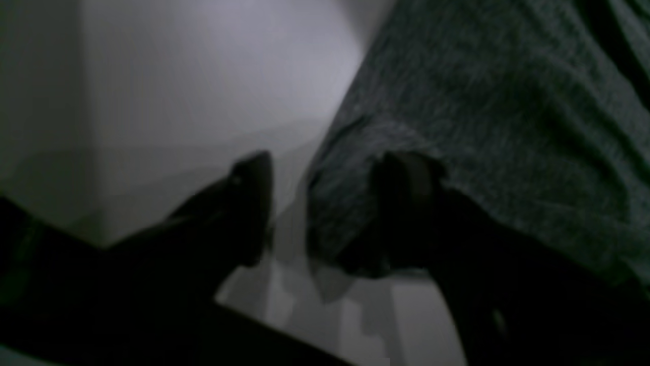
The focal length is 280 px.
the t-shirt at pixel (482, 117) ↔ pixel (143, 64) distance: 18.0 centimeters.
pixel (112, 144) ↔ pixel (78, 118) distance: 1.8 centimeters.
pixel (118, 103) ↔ pixel (258, 129) distance: 6.1 centimeters.
pixel (151, 125) ↔ pixel (484, 188) distance: 17.9 centimeters.
depth of pixel (151, 125): 12.2 centimeters.
the t-shirt at pixel (482, 117) distance to camera: 16.4 centimeters.
